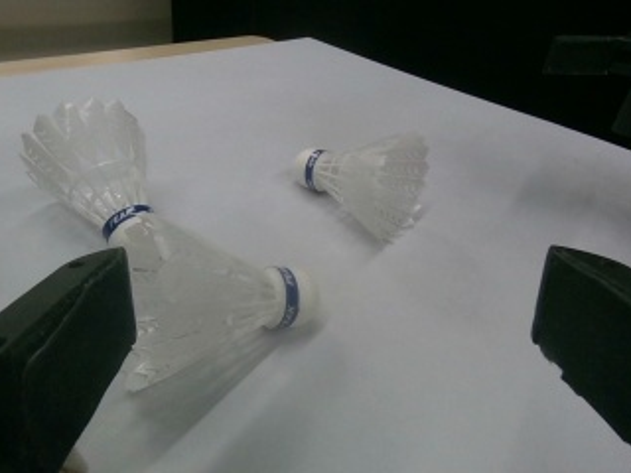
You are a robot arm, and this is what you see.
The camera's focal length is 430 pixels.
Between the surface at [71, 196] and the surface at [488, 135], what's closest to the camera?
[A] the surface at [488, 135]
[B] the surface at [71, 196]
[B] the surface at [71, 196]

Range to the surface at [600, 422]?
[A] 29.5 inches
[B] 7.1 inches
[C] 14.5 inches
[B] 7.1 inches

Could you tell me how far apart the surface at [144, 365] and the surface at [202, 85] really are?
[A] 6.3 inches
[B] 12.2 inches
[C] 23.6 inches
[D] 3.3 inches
[B] 12.2 inches

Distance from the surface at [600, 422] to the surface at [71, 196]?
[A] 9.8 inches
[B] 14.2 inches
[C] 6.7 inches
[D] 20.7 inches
[A] 9.8 inches

